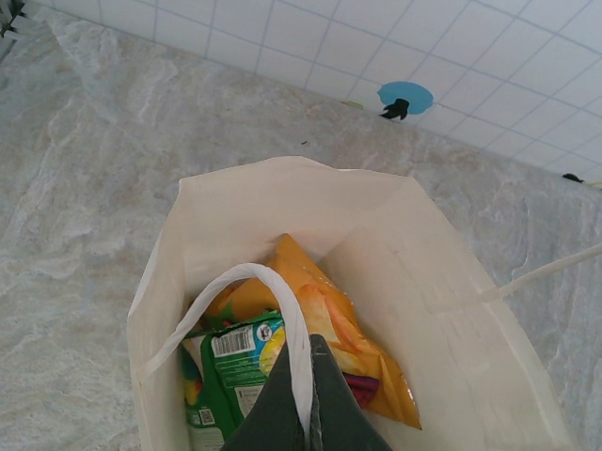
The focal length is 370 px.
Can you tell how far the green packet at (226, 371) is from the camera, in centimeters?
About 26.5 centimeters
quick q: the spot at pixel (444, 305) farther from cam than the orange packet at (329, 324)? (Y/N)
N
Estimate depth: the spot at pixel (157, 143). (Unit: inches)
About 17.5 inches
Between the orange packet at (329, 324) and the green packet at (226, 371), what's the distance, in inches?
About 3.4 inches
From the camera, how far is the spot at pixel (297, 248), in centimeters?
About 24.9 centimeters
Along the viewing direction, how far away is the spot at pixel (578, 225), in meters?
About 0.622 meters
